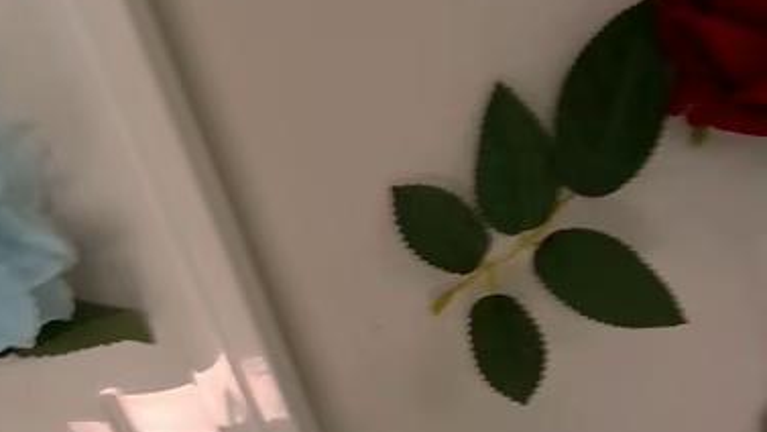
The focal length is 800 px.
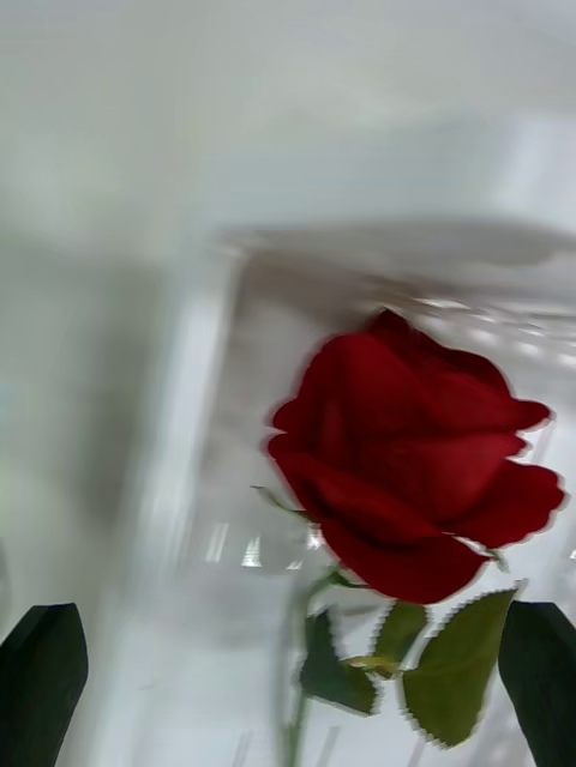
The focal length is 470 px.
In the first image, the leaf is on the right.
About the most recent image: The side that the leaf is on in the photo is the right.
